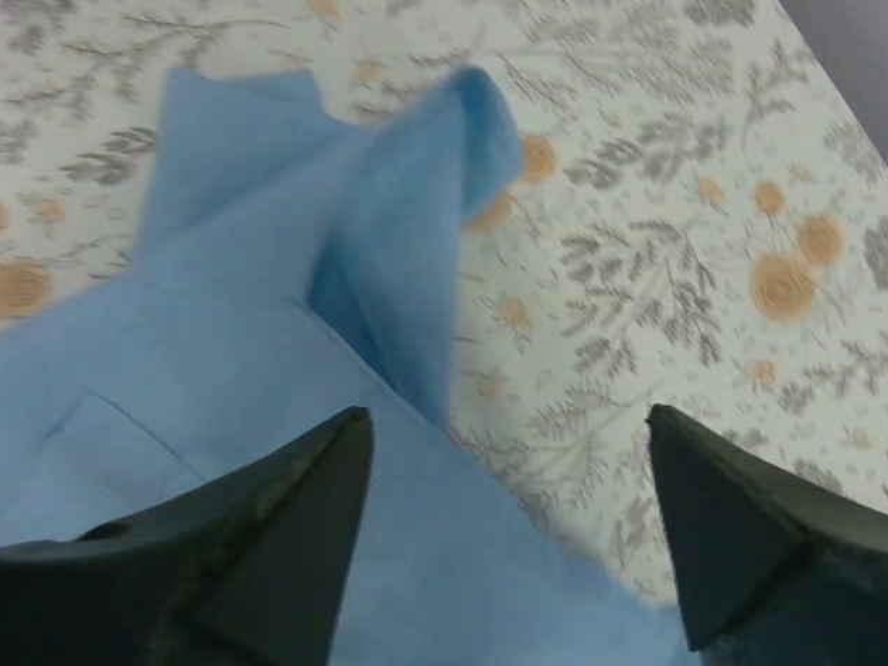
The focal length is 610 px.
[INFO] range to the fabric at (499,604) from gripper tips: 16.7 cm
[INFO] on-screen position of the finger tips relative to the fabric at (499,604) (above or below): above
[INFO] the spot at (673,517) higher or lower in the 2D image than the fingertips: lower
